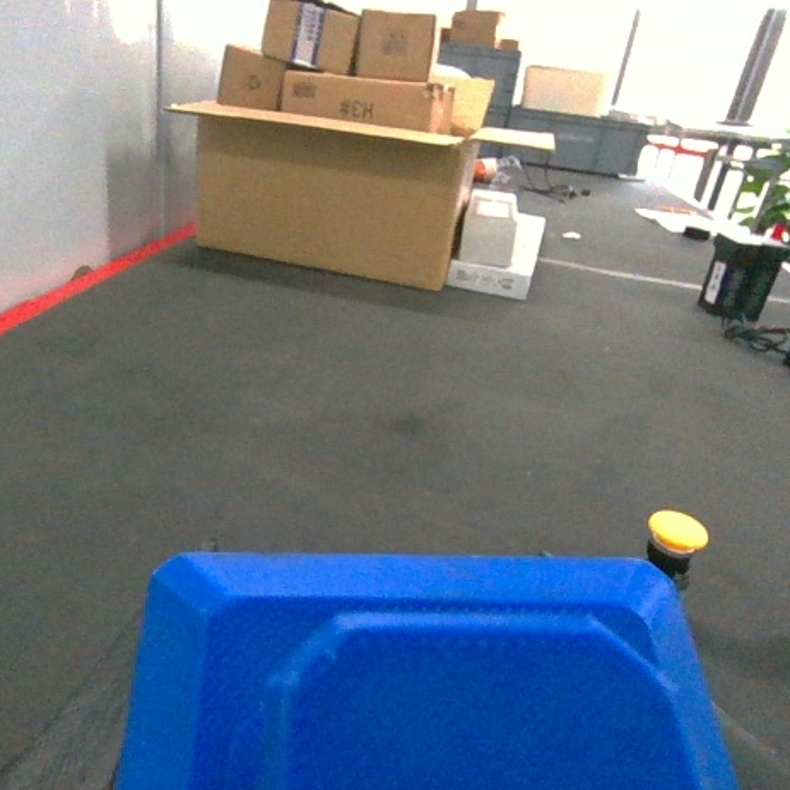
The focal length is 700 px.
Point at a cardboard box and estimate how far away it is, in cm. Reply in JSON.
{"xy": [397, 43], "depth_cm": 109.5}
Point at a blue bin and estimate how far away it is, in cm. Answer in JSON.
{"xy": [315, 688], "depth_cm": 5.4}
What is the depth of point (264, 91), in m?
1.176
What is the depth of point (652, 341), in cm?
108.5
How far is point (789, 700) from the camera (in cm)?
45.9
